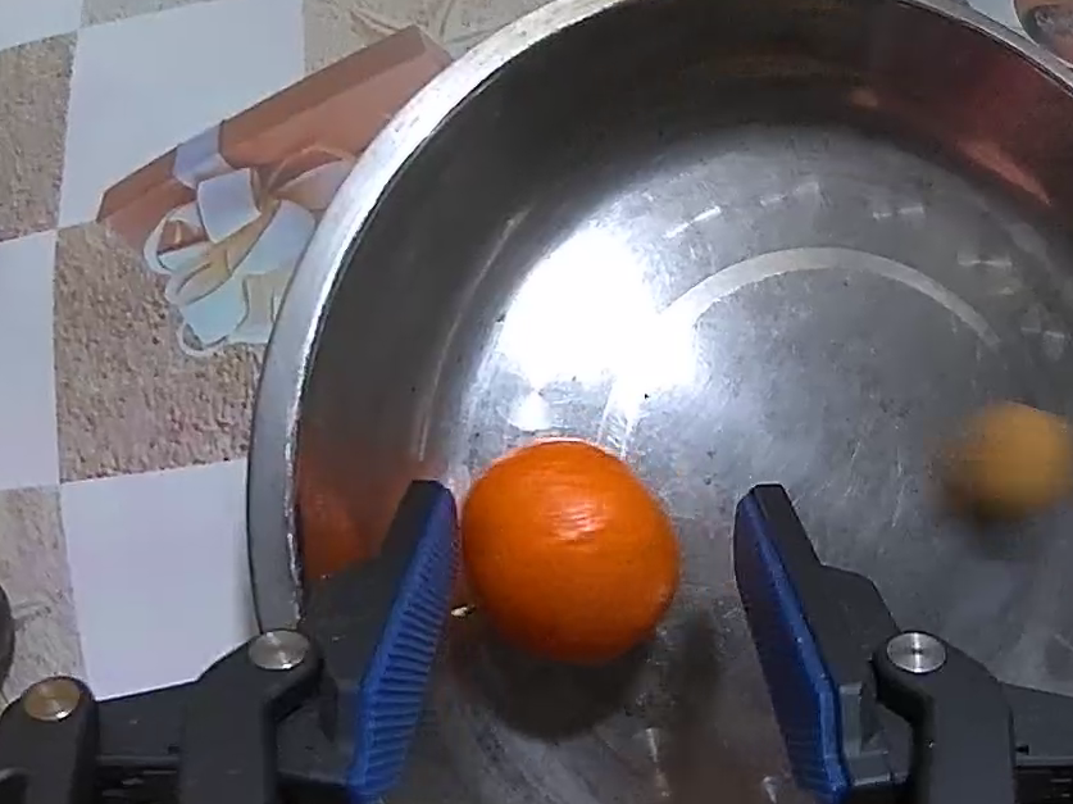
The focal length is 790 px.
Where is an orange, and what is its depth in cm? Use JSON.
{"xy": [571, 557], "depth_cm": 11.6}
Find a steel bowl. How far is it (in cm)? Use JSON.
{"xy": [735, 227], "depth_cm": 18.0}
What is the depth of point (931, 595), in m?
0.156
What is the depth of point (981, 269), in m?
0.185
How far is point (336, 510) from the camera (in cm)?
12.6
